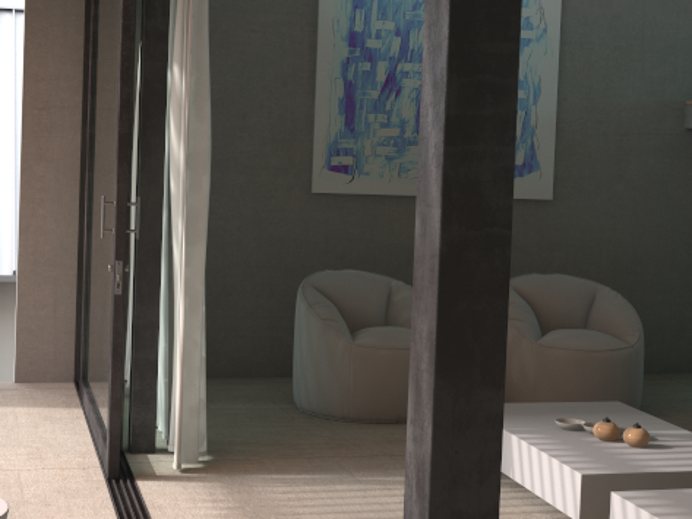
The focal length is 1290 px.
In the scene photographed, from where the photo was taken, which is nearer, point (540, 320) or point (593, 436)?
point (593, 436)

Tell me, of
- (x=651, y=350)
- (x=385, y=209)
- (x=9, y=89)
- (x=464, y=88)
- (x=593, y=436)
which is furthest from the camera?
(x=9, y=89)

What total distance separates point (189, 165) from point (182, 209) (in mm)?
225

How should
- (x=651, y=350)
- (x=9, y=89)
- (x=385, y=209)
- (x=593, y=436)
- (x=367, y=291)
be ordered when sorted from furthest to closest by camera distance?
(x=9, y=89) > (x=651, y=350) > (x=385, y=209) > (x=367, y=291) > (x=593, y=436)

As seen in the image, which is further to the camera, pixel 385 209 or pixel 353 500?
pixel 385 209

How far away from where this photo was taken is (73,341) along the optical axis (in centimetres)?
824

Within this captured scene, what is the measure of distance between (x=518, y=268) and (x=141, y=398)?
11.5 ft

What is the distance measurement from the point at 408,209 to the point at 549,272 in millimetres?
1129

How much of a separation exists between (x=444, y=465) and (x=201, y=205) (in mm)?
4099

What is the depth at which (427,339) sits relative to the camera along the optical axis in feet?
6.78

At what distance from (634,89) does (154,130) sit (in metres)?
4.16

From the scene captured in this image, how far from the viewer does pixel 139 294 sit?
6.29m

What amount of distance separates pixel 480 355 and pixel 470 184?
0.27m

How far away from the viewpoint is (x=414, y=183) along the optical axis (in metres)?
8.70

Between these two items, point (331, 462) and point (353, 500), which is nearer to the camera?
point (353, 500)

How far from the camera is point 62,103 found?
808cm

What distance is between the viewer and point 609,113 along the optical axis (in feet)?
29.7

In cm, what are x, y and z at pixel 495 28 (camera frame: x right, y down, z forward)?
(23, -36, 202)

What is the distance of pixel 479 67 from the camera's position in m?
2.01

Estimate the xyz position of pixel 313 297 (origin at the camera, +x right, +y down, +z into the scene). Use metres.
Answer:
(-0.19, 0.22, 7.54)

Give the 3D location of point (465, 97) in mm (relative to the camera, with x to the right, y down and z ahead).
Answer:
(188, -254, 2012)

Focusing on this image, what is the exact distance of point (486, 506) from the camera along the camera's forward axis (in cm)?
208

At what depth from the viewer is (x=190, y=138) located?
5.98 meters
